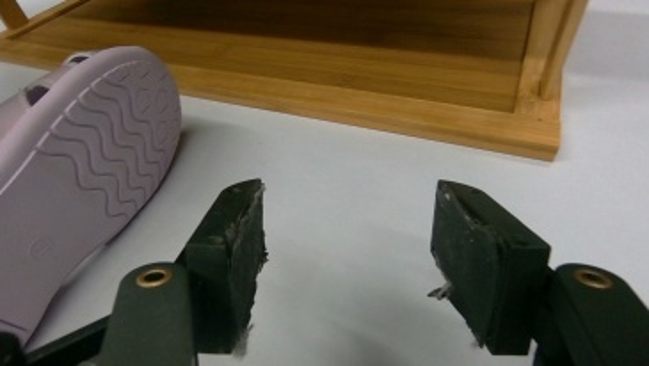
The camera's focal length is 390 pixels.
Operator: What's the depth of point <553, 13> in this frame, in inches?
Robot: 10 in
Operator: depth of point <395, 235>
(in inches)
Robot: 6 in
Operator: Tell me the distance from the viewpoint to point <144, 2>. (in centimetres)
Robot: 38 cm
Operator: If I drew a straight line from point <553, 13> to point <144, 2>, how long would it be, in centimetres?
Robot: 36 cm
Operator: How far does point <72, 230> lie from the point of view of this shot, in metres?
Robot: 0.14 m
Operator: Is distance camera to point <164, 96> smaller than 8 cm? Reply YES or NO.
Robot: NO
